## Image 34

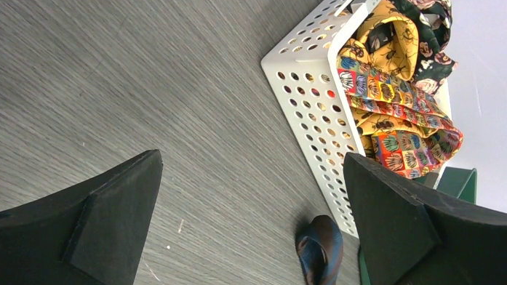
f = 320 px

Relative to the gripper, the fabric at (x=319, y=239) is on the right.
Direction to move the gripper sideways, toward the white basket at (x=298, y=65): right.
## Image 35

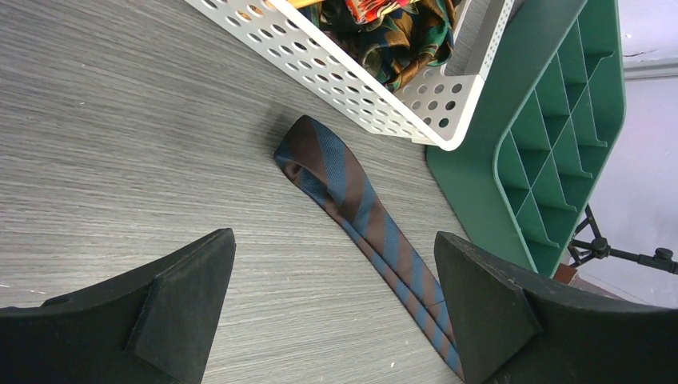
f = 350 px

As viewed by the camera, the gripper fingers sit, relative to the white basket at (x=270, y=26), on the right.
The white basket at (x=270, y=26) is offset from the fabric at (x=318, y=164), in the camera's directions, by 0.023 m left, 0.070 m up and 0.049 m back.
